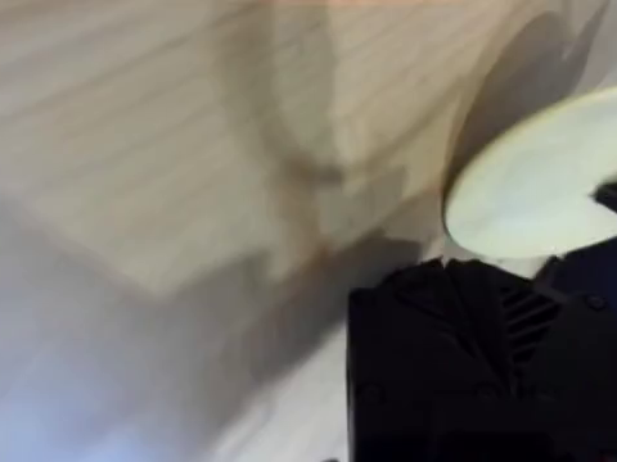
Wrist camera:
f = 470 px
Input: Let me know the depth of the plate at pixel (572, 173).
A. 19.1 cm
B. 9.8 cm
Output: A.
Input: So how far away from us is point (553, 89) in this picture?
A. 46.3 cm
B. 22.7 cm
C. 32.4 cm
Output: B.
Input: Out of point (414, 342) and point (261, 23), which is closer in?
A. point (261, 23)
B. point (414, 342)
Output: A.
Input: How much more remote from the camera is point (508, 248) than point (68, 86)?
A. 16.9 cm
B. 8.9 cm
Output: A.
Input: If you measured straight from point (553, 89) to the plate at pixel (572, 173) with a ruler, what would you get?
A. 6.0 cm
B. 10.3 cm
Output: A.
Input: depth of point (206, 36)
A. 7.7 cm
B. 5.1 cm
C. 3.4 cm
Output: A.
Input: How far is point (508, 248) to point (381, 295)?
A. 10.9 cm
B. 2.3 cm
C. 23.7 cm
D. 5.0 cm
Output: A.
